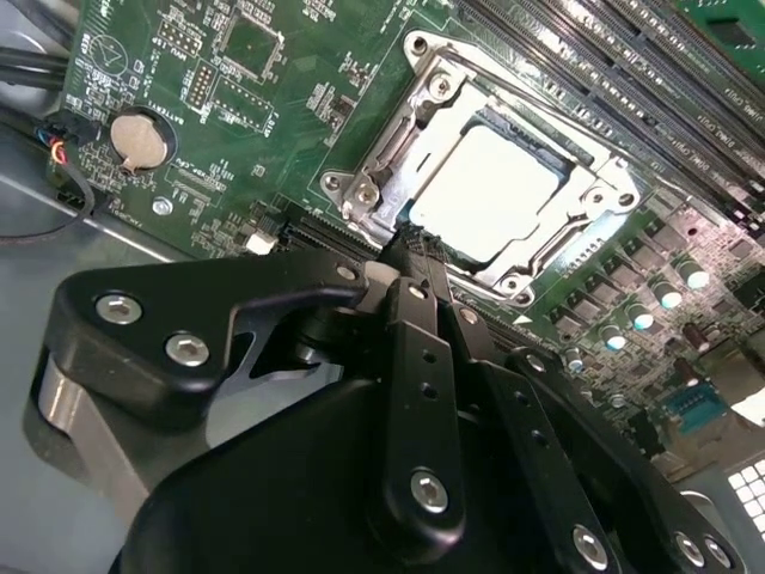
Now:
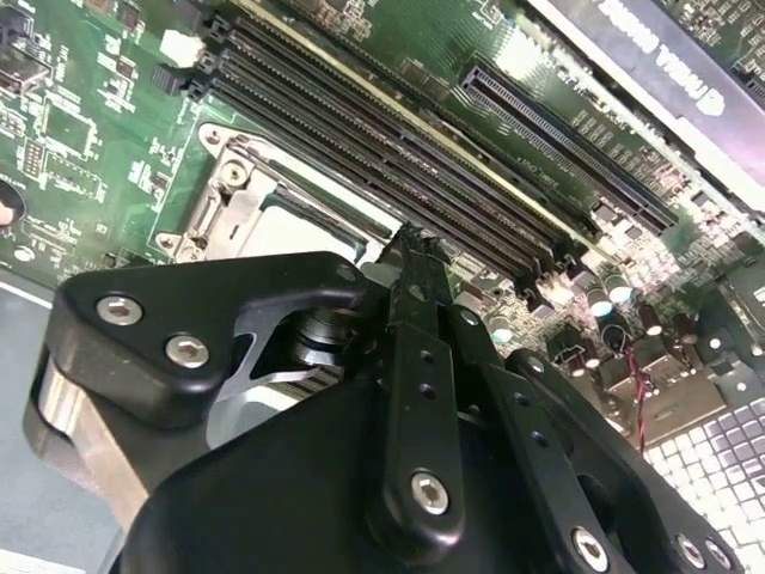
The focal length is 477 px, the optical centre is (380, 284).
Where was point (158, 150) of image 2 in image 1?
[349, 67]
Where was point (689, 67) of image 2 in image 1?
out of view
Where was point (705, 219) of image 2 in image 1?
out of view
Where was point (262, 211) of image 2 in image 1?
[463, 134]
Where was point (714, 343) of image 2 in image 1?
out of view
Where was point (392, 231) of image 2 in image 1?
[595, 158]
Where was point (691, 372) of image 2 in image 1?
out of view
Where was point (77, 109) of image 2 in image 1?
[267, 19]
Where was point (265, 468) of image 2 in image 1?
on the gripper
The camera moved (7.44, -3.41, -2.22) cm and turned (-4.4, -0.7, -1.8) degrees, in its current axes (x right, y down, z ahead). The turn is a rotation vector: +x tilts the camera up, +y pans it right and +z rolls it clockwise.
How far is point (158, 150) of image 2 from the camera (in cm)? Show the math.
Match in image 1: (349, 67)
Lens distortion: small
Without the rotation = (349, 67) rotated by (4.4, 0.7, 1.8) degrees = (361, 20)
Disparity in x = 361 - 158 = 203 px
Pixels from centre = 361 - 380 = -19 px
Depth = (focal length × move right - pixels from centre × move ahead) / disparity = (477 × 7.44 - (-19) × (-2.22)) / 203 = (3548.88 - 42.18) / 203 = 3506.7 / 203 = 17.3 cm
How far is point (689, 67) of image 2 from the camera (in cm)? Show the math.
Match in image 1: out of view, so can't triangulate
Depth by eye ≈ 7.6 cm
